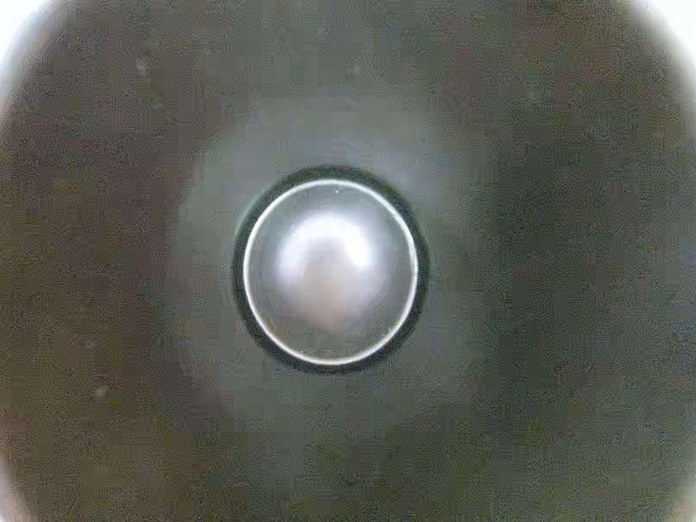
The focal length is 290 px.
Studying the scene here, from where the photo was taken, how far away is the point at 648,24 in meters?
0.051

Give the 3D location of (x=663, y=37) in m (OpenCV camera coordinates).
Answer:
(0.047, -0.032, 0.051)

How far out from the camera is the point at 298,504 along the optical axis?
60mm

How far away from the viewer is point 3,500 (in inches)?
1.63

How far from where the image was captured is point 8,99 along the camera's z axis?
4.4 centimetres

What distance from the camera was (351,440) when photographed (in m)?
0.100

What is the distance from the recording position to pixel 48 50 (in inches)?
1.80

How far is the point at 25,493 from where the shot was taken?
45 millimetres

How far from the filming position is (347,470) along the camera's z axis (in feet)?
0.296

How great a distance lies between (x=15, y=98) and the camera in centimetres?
4.5

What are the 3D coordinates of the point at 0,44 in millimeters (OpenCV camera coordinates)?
(-59, -35, 47)
